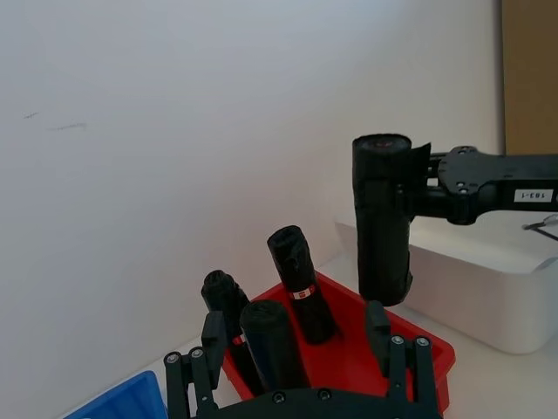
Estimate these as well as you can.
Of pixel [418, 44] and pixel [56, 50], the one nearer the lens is pixel [56, 50].
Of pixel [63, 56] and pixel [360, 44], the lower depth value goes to pixel [63, 56].
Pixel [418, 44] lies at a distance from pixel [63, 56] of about 596mm.
